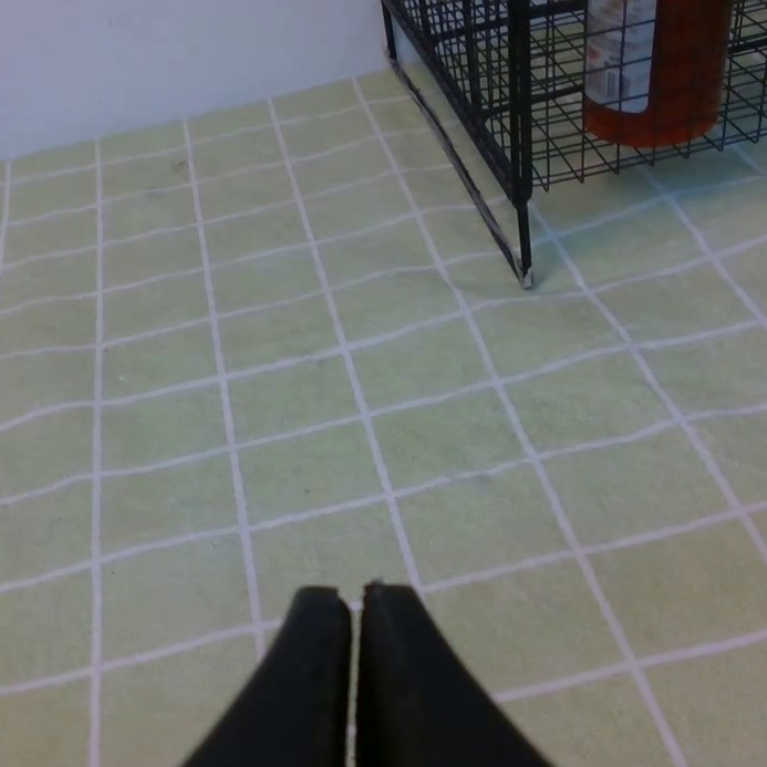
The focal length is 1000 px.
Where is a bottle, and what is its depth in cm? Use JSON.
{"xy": [654, 48], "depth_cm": 35.0}
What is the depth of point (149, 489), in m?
0.338
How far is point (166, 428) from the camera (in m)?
0.360
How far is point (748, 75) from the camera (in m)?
0.488
